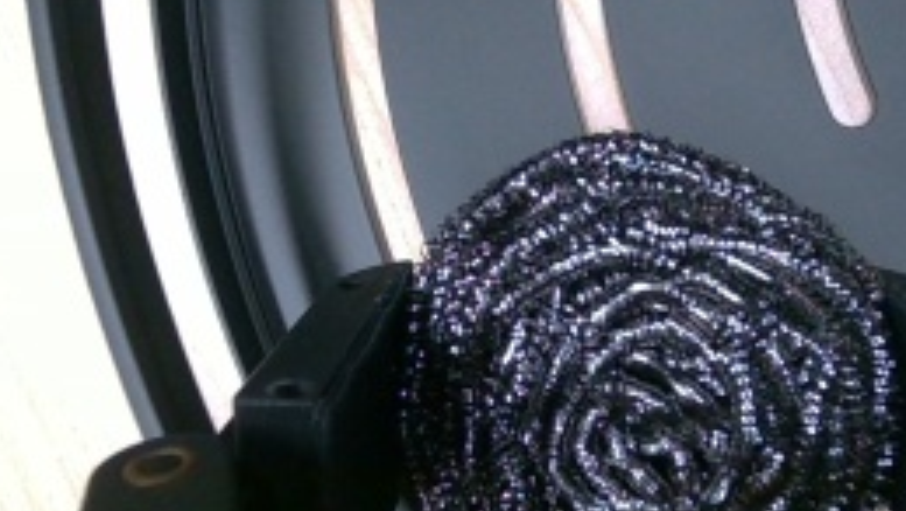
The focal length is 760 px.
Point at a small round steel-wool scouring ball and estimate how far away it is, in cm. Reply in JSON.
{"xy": [652, 386], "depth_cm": 6.7}
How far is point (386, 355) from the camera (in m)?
0.080
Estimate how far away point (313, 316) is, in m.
0.081
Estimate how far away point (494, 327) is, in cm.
7.0
